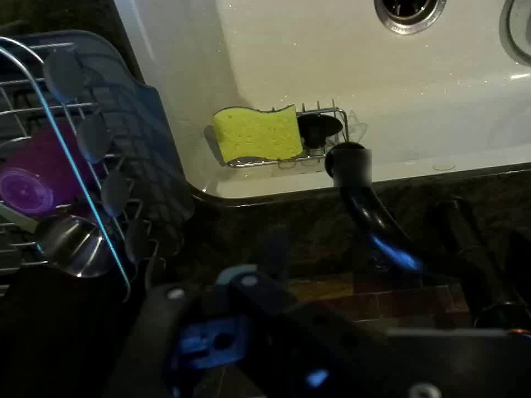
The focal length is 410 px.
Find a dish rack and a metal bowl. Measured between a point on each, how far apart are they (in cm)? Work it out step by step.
Dish rack: at (13, 106), depth ≈ 45.6 cm
Metal bowl: at (72, 245), depth ≈ 48.6 cm
Offset in the image plane ≈ 16.6 cm
Depth offset = 48.6 − 45.6 = 3.0 cm
Distance = √(offset in the image plane² + depth offset²) = √(16.6² + 3.0²) = 16.9 cm
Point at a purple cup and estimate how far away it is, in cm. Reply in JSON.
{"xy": [37, 186], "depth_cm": 38.9}
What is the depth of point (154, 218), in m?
0.543
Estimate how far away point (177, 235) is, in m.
0.559
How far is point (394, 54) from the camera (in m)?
0.675
